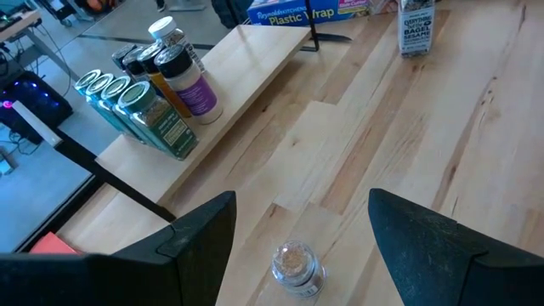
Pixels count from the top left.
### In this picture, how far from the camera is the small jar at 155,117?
33.6 cm

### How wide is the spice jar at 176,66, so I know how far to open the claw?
4.1 cm

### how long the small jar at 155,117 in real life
11.1 cm

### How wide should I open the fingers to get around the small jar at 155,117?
4.5 cm

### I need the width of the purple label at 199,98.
4.0 cm

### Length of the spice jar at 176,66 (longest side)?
11.5 cm

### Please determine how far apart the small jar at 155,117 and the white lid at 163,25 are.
19.5 cm

